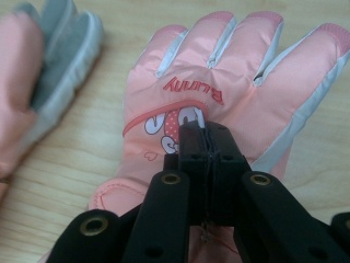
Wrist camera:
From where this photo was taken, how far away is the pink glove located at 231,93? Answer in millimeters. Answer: 129 mm.
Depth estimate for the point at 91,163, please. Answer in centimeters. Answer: 16.5 cm.
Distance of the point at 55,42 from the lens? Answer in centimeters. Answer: 17.8 cm.
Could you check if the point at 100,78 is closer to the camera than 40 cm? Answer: Yes.
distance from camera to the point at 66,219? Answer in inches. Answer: 5.9 in.
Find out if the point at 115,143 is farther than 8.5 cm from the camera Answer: Yes.
